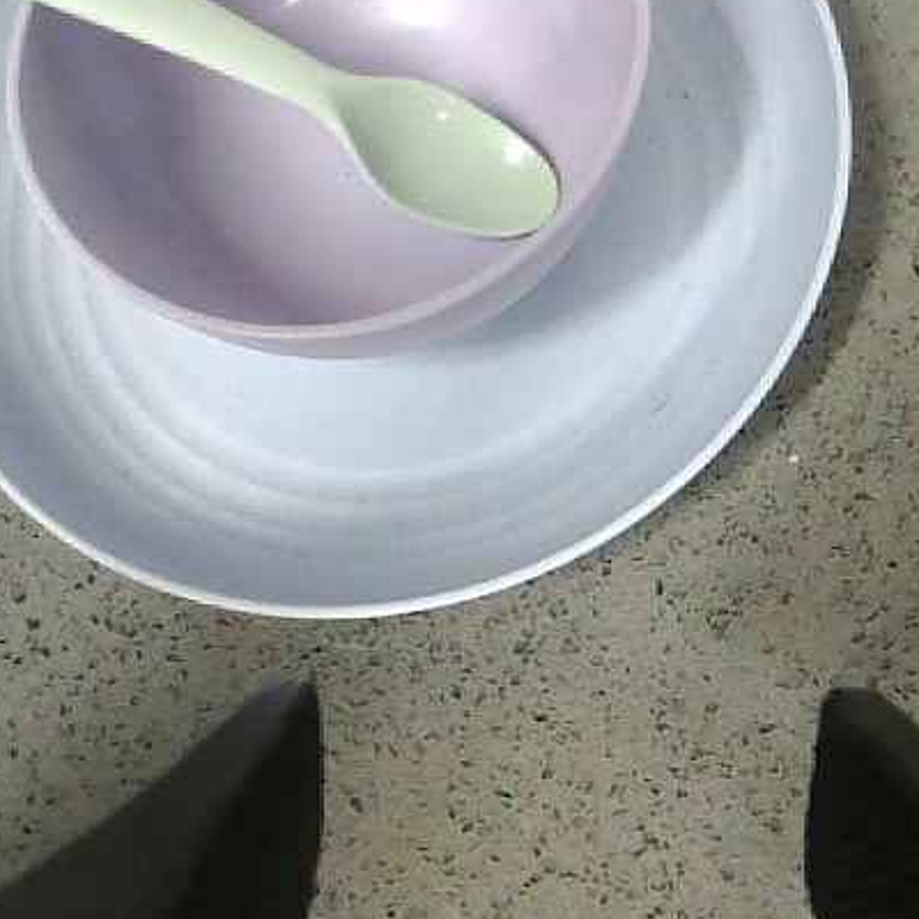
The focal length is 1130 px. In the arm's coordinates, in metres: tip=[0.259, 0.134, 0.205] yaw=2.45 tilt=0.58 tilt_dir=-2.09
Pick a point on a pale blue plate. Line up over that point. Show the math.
Pale blue plate: at (600, 405)
Spot straight below the gripper: (624, 738)
Gap right in the picture ≈ -0.006 m
Gap up in the picture ≈ 0.075 m
Picture right, in the arm's axes = (cos(yaw), sin(yaw)) = (cos(2.45), sin(2.45)) = (-0.770, 0.638)
Picture up, in the arm's axes = (-sin(yaw), cos(yaw)) = (-0.638, -0.770)
Move = gap right · picture right + gap up · picture up = -0.006 · (-0.770, 0.638) + 0.075 · (-0.638, -0.770) = (-0.043, -0.062) m
Goal = tip + move = (0.259, 0.134) + (-0.043, -0.062) = (0.216, 0.072) m
Length of the move = √((-0.043)² + (-0.062)²) = 0.075 m
Lined up to begin with (within 0.02 m)? 0.075 ≥ 0.02, so no
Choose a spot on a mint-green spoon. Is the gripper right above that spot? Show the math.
Mint-green spoon: at (357, 116)
Spot straight below the gripper: (624, 738)
Gap right in the picture ≈ -0.061 m
Gap up in the picture ≈ 0.138 m
Picture right, in the arm's axes = (cos(yaw), sin(yaw)) = (cos(2.45), sin(2.45)) = (-0.770, 0.638)
Picture up, in the arm's axes = (-sin(yaw), cos(yaw)) = (-0.638, -0.770)
Move = gap right · picture right + gap up · picture up = -0.061 · (-0.770, 0.638) + 0.138 · (-0.638, -0.770) = (-0.041, -0.145) m
Goal = tip + move = (0.259, 0.134) + (-0.041, -0.145) = (0.218, -0.011) m
Length of the move = √((-0.041)² + (-0.145)²) = 0.151 m
Lined up (within 0.02 m)? 0.151 ≥ 0.02, so no
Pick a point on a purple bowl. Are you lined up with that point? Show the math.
Purple bowl: at (302, 175)
Spot straight below the gripper: (624, 738)
Gap right in the picture ≈ -0.082 m
Gap up in the picture ≈ 0.137 m
Picture right, in the arm's axes = (cos(yaw), sin(yaw)) = (cos(2.45), sin(2.45)) = (-0.770, 0.638)
Picture up, in the arm's axes = (-sin(yaw), cos(yaw)) = (-0.638, -0.770)
Move = gap right · picture right + gap up · picture up = -0.082 · (-0.770, 0.638) + 0.137 · (-0.638, -0.770) = (-0.024, -0.158) m
Goal = tip + move = (0.259, 0.134) + (-0.024, -0.158) = (0.235, -0.024) m
Length of the move = √((-0.024)² + (-0.158)²) = 0.160 m
Lined up (within 0.02 m)? 0.160 ≥ 0.02, so no
